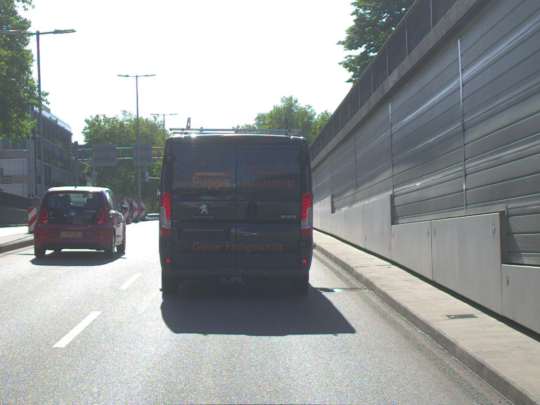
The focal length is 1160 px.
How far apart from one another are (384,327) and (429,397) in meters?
4.18

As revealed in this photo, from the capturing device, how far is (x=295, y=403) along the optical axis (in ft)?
26.7

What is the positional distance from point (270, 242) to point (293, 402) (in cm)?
650

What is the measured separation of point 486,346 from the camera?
9.96 meters

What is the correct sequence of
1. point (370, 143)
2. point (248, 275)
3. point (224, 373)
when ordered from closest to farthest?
point (224, 373)
point (248, 275)
point (370, 143)

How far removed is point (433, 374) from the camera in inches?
371

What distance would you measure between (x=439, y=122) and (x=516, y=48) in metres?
4.45

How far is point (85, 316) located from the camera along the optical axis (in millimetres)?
13292

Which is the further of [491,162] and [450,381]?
[491,162]

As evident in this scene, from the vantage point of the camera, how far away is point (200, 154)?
48.0 ft

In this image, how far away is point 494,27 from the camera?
11.8 m

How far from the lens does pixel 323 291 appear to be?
1661 centimetres

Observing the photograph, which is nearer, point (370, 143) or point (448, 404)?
point (448, 404)

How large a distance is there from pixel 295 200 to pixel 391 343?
3.83 m

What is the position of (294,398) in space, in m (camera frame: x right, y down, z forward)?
(0.18, 1.40, 8.33)

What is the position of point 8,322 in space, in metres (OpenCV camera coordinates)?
(-2.85, 1.30, 12.57)

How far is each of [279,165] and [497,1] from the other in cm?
426

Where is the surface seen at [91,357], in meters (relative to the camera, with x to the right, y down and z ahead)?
(-1.57, 1.36, 10.14)

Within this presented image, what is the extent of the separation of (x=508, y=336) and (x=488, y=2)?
335cm

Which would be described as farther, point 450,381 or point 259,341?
point 259,341

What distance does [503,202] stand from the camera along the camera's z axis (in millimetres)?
11715

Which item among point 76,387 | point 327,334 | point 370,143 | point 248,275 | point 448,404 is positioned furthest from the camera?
point 370,143

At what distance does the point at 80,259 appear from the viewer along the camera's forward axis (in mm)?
23509
